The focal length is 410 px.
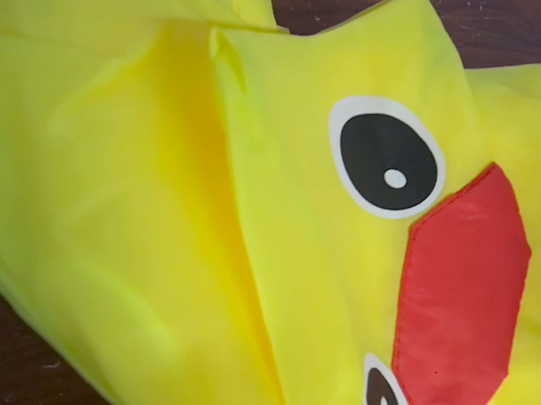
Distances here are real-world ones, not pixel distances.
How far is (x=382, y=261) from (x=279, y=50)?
8.7cm

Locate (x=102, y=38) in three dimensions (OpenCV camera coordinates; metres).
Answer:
(-0.038, -0.034, 0.105)

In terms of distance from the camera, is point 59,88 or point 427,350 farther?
point 427,350

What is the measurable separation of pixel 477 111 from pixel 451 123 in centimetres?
1.8

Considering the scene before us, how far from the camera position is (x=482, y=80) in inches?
8.18

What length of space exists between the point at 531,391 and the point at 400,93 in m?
0.15

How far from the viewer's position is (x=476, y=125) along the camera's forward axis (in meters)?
0.20

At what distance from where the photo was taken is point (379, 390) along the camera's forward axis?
15.4 centimetres

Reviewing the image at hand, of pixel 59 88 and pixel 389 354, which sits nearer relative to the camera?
pixel 59 88

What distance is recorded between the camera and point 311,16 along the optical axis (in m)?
0.23

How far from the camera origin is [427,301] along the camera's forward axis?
0.18 meters

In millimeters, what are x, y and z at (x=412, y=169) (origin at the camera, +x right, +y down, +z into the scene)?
(63, -12, 184)

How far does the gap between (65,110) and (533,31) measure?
14.34 inches

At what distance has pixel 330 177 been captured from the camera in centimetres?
16.4

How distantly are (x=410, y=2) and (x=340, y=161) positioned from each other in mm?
79

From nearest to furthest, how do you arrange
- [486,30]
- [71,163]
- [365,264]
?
1. [71,163]
2. [365,264]
3. [486,30]

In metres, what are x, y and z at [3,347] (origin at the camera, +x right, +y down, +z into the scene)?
(-0.097, 0.050, 0.146)

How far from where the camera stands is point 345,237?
0.16 metres

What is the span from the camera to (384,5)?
0.623 ft

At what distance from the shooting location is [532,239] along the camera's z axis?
0.19 meters

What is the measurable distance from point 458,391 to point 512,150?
0.364 ft

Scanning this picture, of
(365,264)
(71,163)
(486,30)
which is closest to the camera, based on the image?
(71,163)

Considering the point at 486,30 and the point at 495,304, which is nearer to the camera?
the point at 495,304
